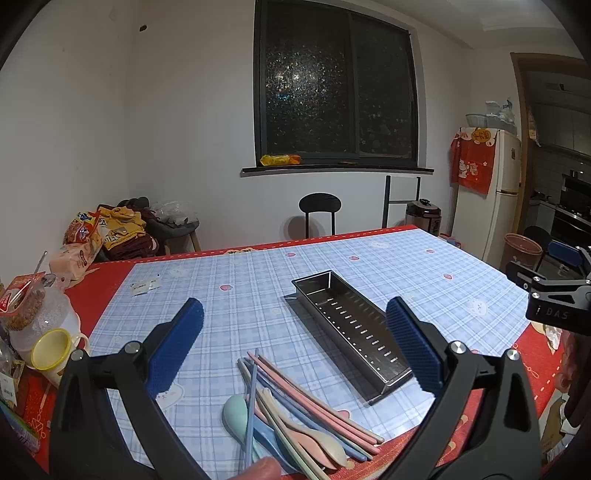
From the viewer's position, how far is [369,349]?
0.325 metres

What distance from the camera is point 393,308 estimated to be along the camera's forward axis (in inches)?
3.78

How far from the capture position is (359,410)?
0.223 m

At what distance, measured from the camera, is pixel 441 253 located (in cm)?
62.7

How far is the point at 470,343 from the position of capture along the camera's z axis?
11.29 inches

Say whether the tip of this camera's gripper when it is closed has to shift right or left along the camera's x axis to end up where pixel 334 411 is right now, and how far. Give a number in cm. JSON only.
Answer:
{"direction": "right", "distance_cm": 4.8}

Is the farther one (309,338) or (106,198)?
(106,198)

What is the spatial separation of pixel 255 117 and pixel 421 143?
1413 millimetres

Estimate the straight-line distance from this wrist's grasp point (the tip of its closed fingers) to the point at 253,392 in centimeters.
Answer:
19.9

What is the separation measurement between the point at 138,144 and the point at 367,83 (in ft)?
5.535

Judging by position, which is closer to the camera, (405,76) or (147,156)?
(147,156)

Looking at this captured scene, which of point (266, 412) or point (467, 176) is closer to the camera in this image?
point (266, 412)

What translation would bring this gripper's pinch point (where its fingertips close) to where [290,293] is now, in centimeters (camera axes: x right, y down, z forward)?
(-1.2, 8.8, 35.4)

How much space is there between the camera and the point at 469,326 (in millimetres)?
324

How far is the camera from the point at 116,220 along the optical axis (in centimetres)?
82.2

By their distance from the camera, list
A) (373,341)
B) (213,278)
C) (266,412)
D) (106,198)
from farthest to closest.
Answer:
(106,198)
(213,278)
(373,341)
(266,412)

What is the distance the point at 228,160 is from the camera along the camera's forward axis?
4.206 feet

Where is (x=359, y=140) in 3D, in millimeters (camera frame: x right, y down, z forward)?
(485, -739, 1577)

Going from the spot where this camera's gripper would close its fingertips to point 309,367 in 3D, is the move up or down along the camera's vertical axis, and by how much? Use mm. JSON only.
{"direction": "down", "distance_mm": 160}

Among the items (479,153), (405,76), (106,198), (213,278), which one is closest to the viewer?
(213,278)

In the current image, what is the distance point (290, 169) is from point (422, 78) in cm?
149.3

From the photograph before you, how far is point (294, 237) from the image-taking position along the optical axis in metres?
1.563

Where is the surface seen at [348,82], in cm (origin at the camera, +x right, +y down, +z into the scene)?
(39.8, -116.3, 138.8)

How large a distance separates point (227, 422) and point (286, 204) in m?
1.343

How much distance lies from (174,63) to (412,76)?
190.9 cm

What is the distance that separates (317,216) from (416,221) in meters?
0.698

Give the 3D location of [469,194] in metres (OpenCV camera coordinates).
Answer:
(1.519, -0.375, 1.544)
